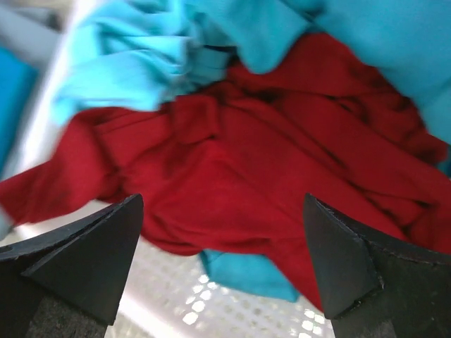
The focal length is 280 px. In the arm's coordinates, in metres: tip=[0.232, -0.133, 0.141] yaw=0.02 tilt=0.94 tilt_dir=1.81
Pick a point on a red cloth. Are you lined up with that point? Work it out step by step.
Red cloth: at (223, 165)
Going straight down, the gripper lands at: (253, 193)
Gap right in the picture ~ -0.024 m
Gap up in the picture ~ 0.022 m
Picture right, in the arm's axes = (cos(yaw), sin(yaw)) = (cos(0.02), sin(0.02)) = (1.000, 0.020)
Picture up, in the arm's axes = (-sin(yaw), cos(yaw)) = (-0.020, 1.000)
Move = gap right * picture right + gap up * picture up = -0.024 * (1.000, 0.020) + 0.022 * (-0.020, 1.000) = (-0.024, 0.022) m
Target = tip + move = (0.232, -0.133) + (-0.024, 0.022) = (0.208, -0.111) m
Length of the move = sqrt((-0.024)**2 + 0.022**2) = 0.033 m
Lined up (within 0.02 m)? 0.033 >= 0.02, so no
